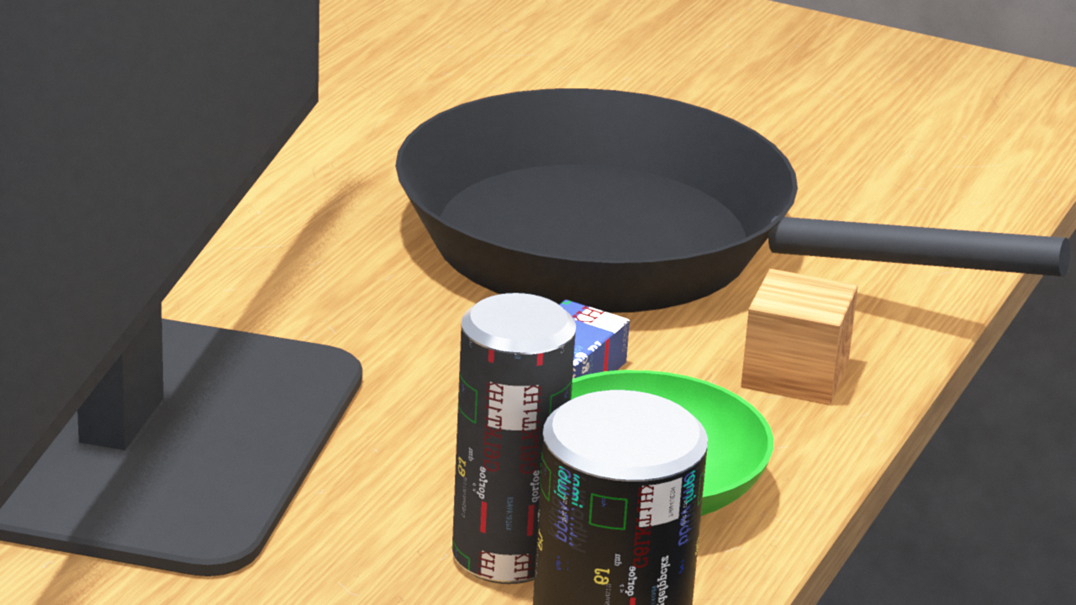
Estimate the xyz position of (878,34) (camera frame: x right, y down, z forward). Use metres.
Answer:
(0.246, -0.193, 1.881)

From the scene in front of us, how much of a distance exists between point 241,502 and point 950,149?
632mm

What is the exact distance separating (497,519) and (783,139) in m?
0.560

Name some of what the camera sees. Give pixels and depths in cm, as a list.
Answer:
- can (506,428): 120.2 cm

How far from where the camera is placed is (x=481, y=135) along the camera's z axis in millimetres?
1631

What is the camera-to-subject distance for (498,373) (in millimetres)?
1189

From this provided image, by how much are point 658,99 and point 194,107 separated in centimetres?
42.3

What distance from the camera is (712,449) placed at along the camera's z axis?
1349mm

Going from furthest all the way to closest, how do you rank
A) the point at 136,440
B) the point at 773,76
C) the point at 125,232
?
the point at 773,76 → the point at 136,440 → the point at 125,232

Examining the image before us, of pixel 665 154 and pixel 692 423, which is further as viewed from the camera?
pixel 665 154

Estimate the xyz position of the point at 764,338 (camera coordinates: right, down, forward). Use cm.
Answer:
(12.2, 1.9, 140.5)

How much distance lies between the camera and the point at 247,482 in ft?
4.253

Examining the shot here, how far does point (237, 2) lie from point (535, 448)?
30.7cm

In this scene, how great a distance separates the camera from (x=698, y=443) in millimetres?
1159

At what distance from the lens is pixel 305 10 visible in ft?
4.842

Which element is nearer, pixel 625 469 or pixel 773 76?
pixel 625 469

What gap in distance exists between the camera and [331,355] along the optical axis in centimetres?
141.3

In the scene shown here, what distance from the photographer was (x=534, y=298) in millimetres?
1219
